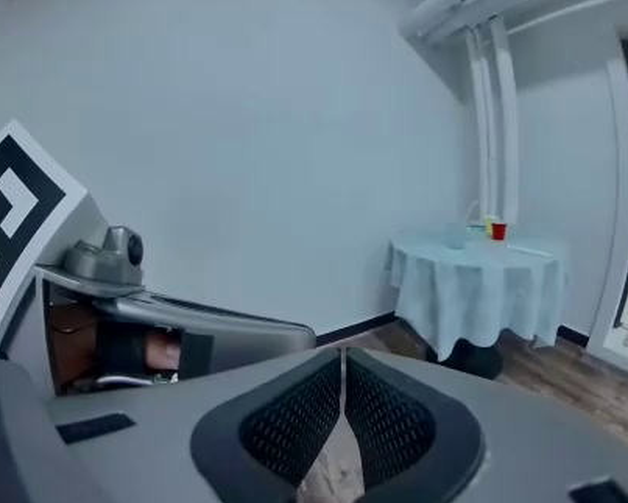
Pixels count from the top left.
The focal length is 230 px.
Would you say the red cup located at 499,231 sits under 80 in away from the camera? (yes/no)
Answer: Yes
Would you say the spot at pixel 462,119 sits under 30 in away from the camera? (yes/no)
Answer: No
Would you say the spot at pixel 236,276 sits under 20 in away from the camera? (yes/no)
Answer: No
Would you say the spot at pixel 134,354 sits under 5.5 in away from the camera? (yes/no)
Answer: Yes
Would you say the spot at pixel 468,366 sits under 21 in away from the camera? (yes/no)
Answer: No
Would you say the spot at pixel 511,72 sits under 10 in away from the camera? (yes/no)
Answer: No
